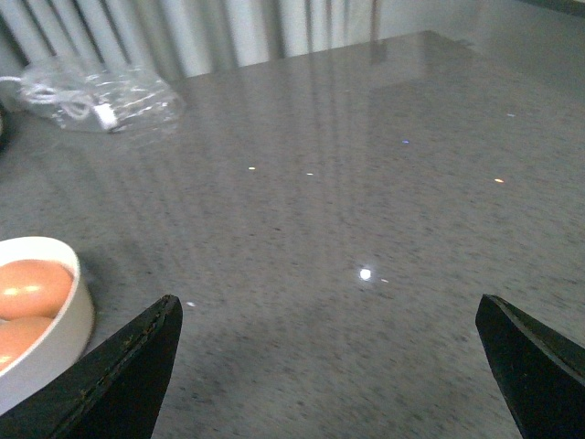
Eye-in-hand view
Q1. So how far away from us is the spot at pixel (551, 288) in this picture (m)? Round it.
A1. ~0.24 metres

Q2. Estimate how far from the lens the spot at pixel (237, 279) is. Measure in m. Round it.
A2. ~0.27 metres

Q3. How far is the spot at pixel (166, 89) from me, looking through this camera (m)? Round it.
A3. ~0.49 metres

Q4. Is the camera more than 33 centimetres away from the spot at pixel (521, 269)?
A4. nope

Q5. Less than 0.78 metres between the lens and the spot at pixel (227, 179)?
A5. yep

